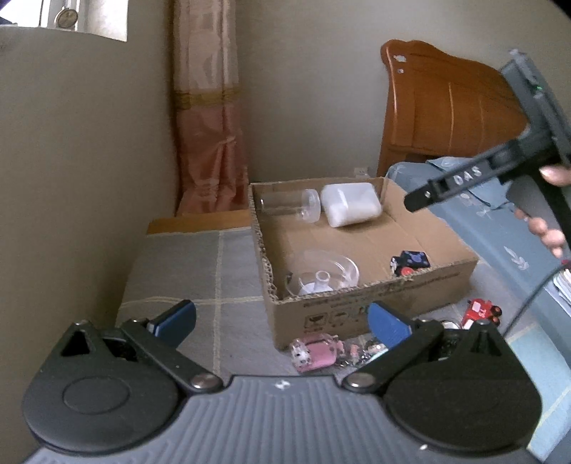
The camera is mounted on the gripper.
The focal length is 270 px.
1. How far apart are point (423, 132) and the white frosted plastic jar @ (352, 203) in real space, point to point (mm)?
968 mm
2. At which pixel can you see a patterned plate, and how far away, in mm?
I can't tell, because I don't see any patterned plate.
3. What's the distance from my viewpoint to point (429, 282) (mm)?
246 mm
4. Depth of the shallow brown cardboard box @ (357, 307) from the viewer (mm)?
235 mm
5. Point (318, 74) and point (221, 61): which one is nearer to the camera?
Point (221, 61)
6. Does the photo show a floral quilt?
No
